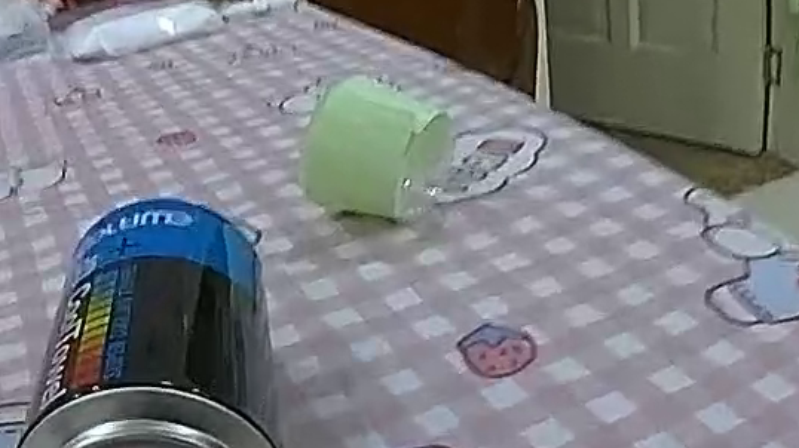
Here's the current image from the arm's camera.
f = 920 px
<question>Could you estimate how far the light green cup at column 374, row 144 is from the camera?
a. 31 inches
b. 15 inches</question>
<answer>b</answer>
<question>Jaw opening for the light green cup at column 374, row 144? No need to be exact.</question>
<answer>2 inches.</answer>
